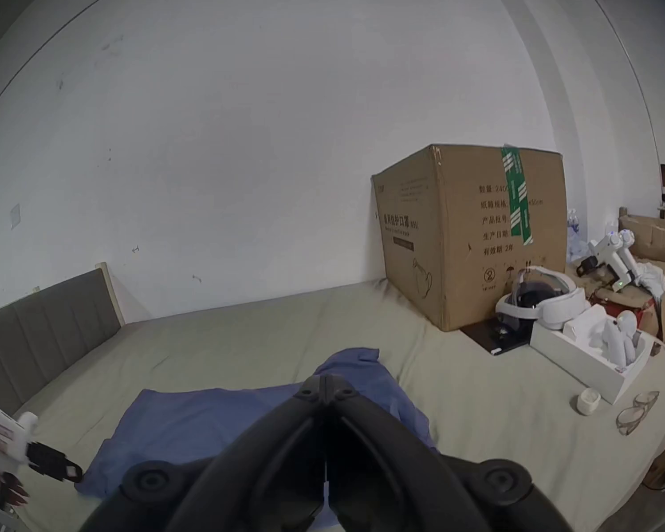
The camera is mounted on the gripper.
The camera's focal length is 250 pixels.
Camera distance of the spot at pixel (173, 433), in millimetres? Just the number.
367
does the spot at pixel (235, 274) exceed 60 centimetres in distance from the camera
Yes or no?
yes
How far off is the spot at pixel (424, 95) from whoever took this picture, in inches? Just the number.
42.1
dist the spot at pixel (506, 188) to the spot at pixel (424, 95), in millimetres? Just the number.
838
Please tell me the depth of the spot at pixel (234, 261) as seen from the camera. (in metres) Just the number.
1.149
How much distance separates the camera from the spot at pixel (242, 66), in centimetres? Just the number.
95.5
